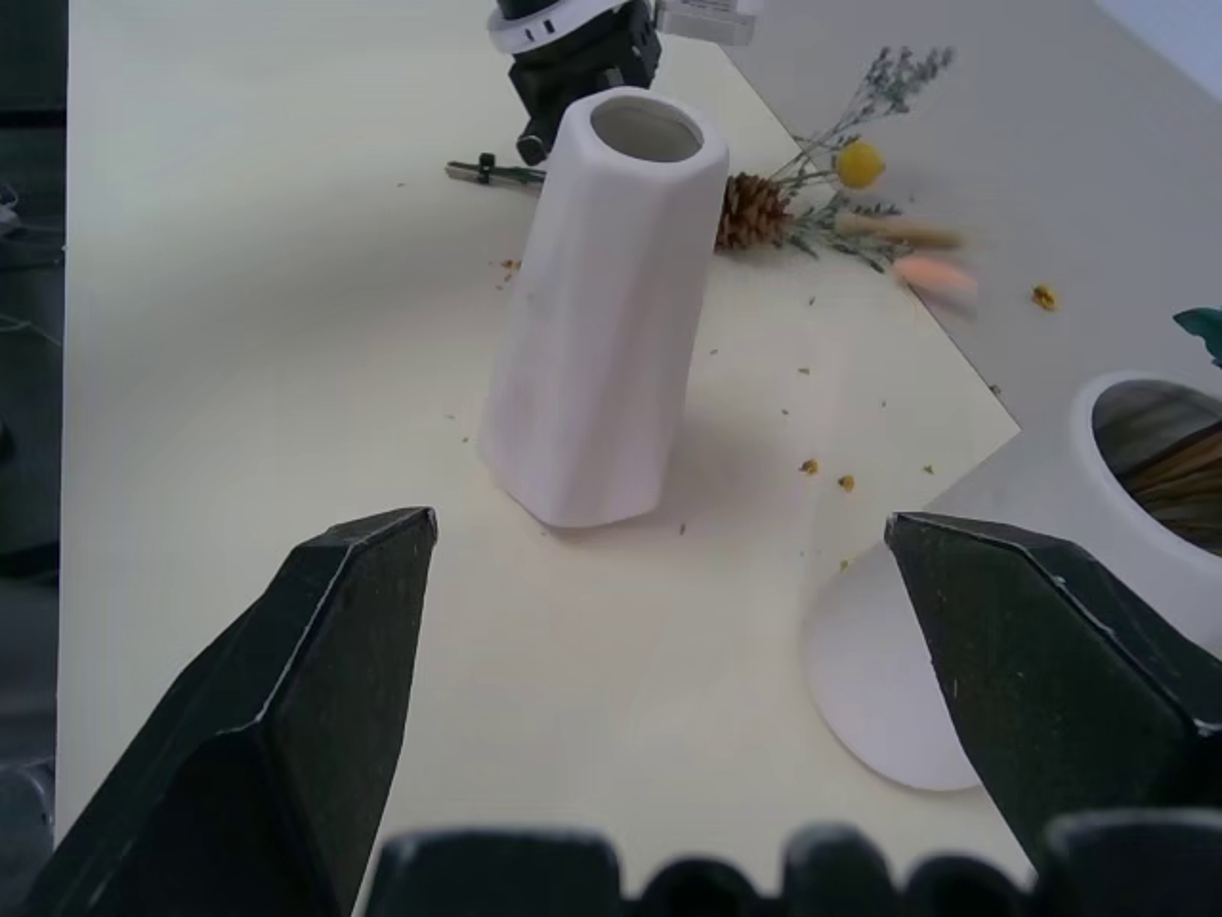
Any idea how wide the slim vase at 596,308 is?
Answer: about 5.5 cm
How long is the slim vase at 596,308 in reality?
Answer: about 14.8 cm
